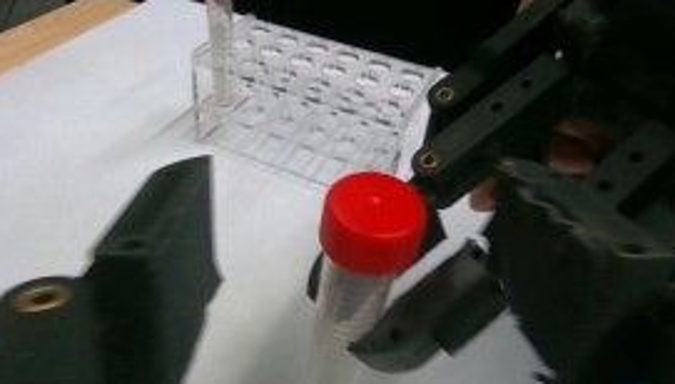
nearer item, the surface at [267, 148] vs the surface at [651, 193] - The surface at [651, 193]
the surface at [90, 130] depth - 15.6 inches
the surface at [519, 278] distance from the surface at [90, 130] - 14.9 inches
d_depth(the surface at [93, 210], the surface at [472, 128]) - 7.2 inches
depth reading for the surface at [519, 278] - 3.5 inches
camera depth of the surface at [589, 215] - 3.1 inches
